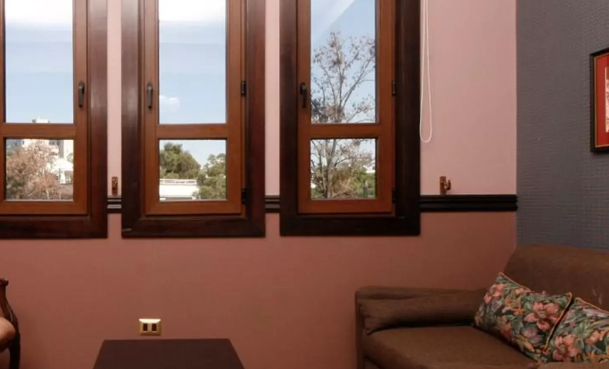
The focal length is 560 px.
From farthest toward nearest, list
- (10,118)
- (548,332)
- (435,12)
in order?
(435,12) → (10,118) → (548,332)

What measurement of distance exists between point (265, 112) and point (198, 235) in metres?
0.88

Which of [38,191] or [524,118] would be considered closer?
[38,191]

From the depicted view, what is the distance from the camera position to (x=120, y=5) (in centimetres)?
329

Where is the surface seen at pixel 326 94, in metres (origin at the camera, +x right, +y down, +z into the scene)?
(0.11, -0.58, 3.72)

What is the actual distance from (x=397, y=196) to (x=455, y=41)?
104 cm

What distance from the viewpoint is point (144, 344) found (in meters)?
2.70

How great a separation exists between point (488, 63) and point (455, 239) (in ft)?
3.74

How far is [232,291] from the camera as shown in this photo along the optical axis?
344 centimetres

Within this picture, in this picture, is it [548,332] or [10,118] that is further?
[10,118]

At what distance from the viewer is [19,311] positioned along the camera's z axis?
3094 millimetres

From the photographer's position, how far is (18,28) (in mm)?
3250

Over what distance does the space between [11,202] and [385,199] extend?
7.85 ft

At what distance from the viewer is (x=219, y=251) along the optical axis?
3431 mm

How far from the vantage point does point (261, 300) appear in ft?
11.4

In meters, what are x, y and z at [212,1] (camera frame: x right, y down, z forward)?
(-0.61, -1.18, 3.57)

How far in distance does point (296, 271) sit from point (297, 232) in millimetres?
242

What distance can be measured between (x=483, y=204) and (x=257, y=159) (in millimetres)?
1471

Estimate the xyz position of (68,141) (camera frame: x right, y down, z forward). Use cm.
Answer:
(-149, -27, 330)

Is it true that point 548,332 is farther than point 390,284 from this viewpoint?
No

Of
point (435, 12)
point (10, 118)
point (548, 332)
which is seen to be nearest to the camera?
point (548, 332)

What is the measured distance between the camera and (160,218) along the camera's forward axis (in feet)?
11.0

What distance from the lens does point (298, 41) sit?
12.0ft
